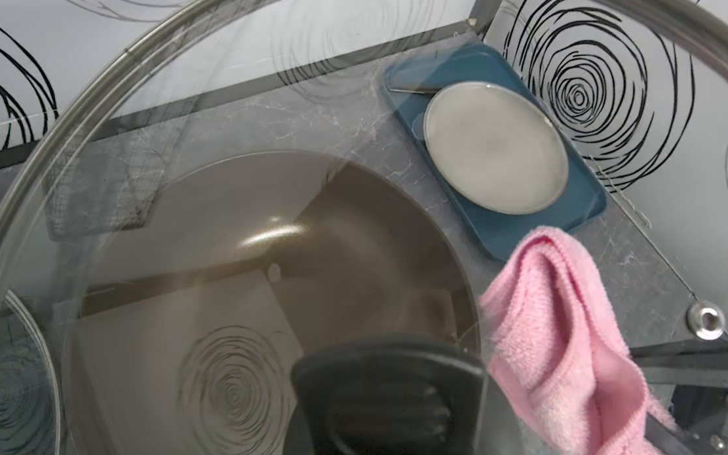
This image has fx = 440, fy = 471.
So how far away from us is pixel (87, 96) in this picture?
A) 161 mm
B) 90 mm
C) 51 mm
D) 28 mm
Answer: A) 161 mm
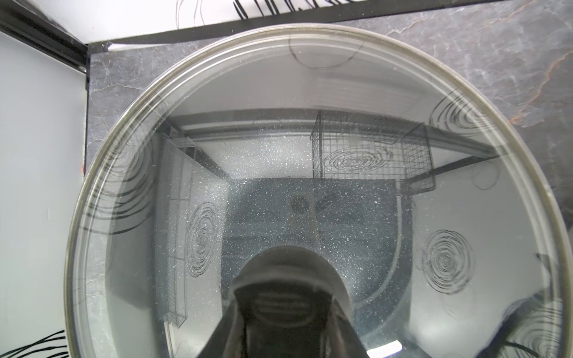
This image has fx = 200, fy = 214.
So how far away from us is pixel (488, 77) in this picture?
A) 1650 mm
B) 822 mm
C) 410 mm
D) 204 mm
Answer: D) 204 mm
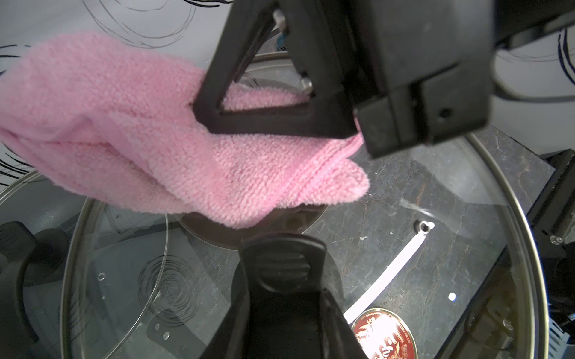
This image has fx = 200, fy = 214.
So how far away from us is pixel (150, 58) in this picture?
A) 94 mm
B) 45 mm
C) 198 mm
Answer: A) 94 mm
